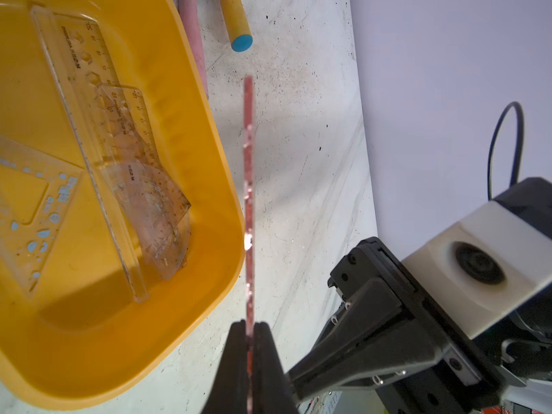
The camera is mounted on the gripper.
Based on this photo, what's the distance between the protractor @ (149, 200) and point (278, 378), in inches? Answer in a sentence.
The Euclidean distance from the protractor @ (149, 200) to point (278, 378) measures 7.3 inches.
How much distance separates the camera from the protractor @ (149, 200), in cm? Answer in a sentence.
The camera sees the protractor @ (149, 200) at a depth of 20.1 centimeters.
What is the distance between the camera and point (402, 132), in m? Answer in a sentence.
Point (402, 132) appears at a camera distance of 0.633 meters.
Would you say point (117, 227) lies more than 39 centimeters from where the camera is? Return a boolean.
false
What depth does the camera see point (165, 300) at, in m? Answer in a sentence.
The camera is separated from point (165, 300) by 0.196 meters.
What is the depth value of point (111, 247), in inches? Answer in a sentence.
Relative to the camera, point (111, 247) sits at a depth of 7.1 inches.
